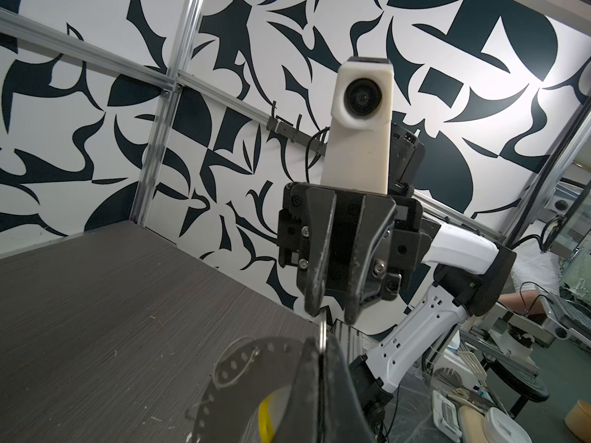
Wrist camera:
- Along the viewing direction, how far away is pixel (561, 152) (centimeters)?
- 53.0 centimeters
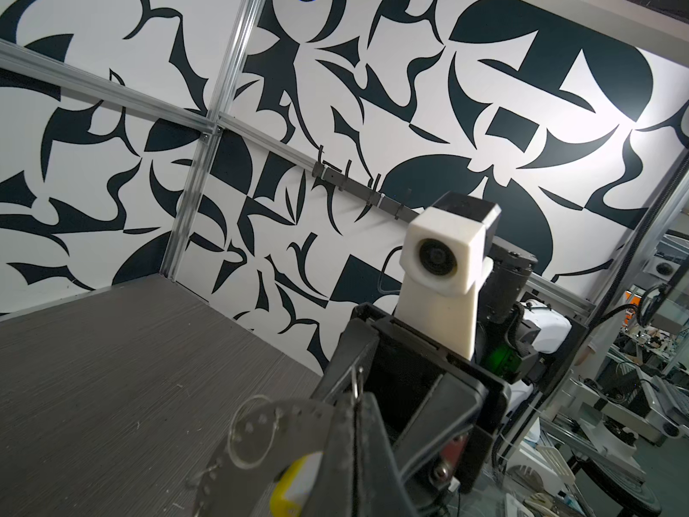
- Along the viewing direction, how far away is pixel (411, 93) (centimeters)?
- 66.1 centimeters
